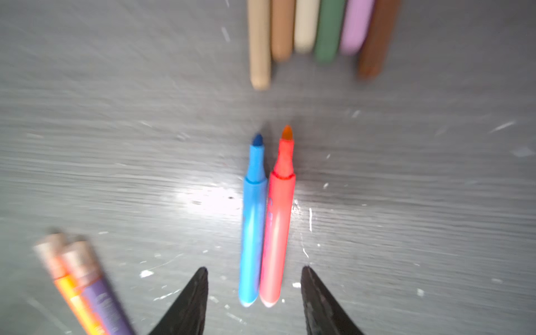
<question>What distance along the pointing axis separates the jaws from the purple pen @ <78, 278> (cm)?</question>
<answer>Around 4.7 cm to go.</answer>
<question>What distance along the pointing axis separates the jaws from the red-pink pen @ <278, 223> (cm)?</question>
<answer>Around 2.5 cm to go.</answer>
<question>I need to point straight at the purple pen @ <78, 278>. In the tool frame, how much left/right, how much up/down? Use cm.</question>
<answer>In the tool frame, pointing the fingers straight at the purple pen @ <78, 278> calls for a shift of 15.6 cm to the left and 6.7 cm down.</answer>
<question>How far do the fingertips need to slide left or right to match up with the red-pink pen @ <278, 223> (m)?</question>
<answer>Roughly 0.014 m to the right for the red-pink pen @ <278, 223>.</answer>
